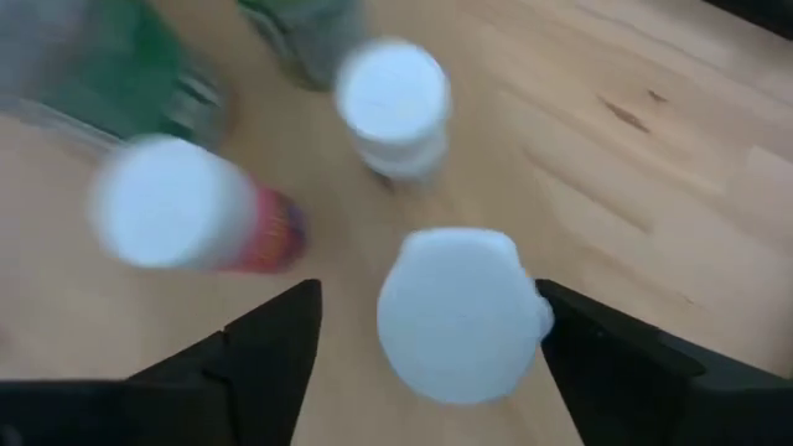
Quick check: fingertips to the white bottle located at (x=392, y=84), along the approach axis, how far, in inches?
1.3in
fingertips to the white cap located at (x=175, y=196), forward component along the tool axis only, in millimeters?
11mm
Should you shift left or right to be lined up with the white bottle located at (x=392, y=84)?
left
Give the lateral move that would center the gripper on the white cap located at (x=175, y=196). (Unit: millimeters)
71mm to the left
